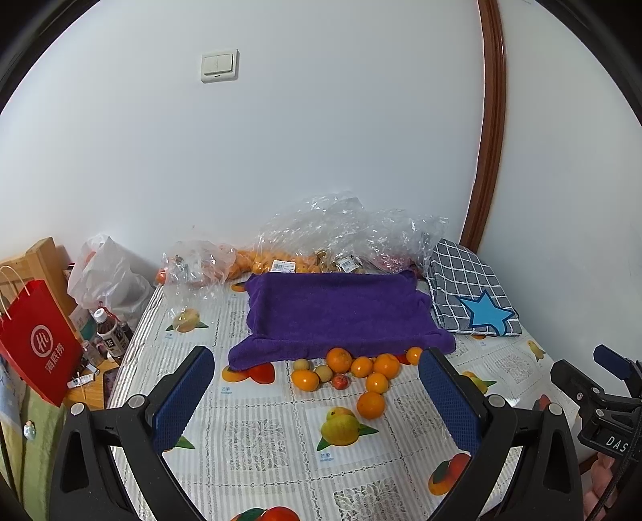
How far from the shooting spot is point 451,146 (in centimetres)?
60.3

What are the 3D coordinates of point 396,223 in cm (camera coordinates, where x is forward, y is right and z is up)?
(56.5, 18.8, 13.0)

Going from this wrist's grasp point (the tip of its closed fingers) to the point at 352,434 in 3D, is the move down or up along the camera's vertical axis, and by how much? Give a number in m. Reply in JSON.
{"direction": "down", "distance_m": 0.174}

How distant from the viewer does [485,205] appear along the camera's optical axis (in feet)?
2.196

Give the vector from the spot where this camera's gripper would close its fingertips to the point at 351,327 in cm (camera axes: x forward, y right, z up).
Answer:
(32.8, 6.2, -6.1)

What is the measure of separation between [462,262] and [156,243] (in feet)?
2.830

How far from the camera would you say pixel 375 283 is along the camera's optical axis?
567mm

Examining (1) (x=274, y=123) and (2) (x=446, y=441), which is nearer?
(2) (x=446, y=441)

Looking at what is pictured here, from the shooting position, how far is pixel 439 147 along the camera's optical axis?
1.978 feet

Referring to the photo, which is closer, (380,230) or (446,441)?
(446,441)

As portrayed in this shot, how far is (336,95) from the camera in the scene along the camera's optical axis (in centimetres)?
49.0

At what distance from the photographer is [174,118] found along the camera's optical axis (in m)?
0.436

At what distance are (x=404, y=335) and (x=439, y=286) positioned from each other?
174 millimetres

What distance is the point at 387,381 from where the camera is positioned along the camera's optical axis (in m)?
0.335

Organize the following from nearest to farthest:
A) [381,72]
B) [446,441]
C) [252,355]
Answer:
[446,441] < [252,355] < [381,72]

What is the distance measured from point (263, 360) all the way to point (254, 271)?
0.271 metres

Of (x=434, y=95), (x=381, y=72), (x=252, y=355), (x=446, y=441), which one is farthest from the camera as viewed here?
(x=434, y=95)

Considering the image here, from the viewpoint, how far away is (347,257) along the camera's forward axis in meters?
0.612

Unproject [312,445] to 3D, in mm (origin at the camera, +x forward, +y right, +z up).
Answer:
(264, -8, -216)

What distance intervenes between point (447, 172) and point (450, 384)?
0.766 metres

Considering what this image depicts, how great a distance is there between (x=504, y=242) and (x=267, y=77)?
82.6cm

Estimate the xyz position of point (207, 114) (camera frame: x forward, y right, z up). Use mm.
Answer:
(455, -267, 389)

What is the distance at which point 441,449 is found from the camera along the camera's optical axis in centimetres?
25.1

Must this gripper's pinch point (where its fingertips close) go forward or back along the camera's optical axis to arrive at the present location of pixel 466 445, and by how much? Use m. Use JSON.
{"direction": "back", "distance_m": 0.072}

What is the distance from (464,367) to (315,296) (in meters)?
0.341

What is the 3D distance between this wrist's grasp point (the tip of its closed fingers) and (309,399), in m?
0.243
